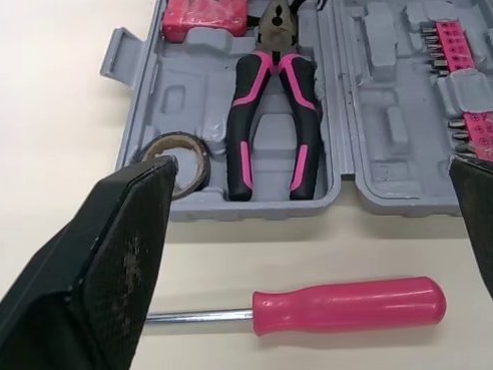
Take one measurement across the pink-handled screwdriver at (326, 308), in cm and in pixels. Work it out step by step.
Actual size ~ 13.4 cm
Opposite edges: (155, 323), (445, 299)
Size in pixels = sqrt((445 - 155)**2 + (323 - 299)**2) = 291 px
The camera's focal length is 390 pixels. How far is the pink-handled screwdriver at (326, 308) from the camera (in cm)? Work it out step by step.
Depth = focal length * actual size / size in pixels = 390 * 13.4 / 291 = 18.0 cm
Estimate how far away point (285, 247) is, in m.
0.203
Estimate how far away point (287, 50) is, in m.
0.260
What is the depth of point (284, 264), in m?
0.199
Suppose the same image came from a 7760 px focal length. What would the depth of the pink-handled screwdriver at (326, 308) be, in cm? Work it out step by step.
Depth = focal length * actual size / size in pixels = 7760 * 13.4 / 291 = 357.3 cm
